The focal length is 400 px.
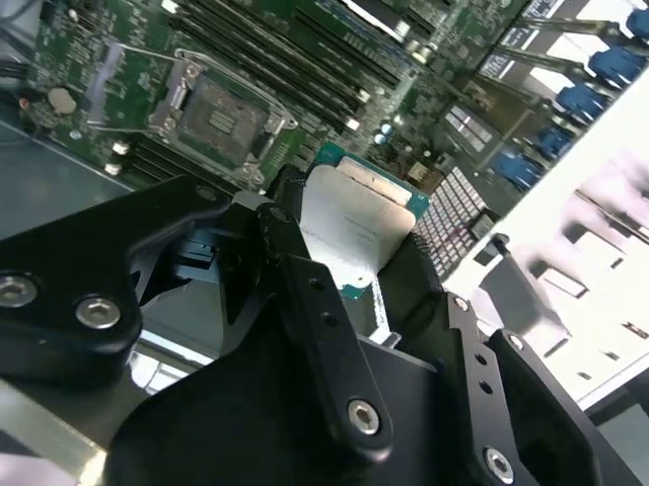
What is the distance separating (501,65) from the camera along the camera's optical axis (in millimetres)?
296

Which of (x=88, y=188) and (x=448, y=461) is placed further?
(x=88, y=188)

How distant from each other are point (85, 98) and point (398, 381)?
0.339m

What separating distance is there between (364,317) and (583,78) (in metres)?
0.195

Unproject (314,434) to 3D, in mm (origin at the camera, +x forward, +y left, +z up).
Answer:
(62, 1, -30)

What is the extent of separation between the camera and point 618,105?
0.537ft

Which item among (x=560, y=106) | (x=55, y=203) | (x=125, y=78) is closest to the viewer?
(x=560, y=106)

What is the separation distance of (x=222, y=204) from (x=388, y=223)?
65mm

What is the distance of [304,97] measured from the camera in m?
0.310

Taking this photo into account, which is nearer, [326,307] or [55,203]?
[326,307]

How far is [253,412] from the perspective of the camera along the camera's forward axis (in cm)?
6.5

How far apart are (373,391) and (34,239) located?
0.064m

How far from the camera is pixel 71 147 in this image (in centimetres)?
33.5

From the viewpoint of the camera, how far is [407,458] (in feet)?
0.223

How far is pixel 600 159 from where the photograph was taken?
0.175 meters

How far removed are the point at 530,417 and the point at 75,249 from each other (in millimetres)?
108

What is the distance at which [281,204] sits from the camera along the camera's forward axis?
0.435ft

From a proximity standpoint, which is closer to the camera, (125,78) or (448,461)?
(448,461)

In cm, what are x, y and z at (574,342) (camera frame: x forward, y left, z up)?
(45.4, -28.7, -11.8)

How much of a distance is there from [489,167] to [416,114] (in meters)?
0.113

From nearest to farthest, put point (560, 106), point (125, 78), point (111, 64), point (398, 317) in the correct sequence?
point (398, 317) < point (560, 106) < point (111, 64) < point (125, 78)

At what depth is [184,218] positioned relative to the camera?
0.095 meters

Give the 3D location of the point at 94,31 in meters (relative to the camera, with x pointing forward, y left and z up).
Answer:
(0.283, 0.163, 0.149)
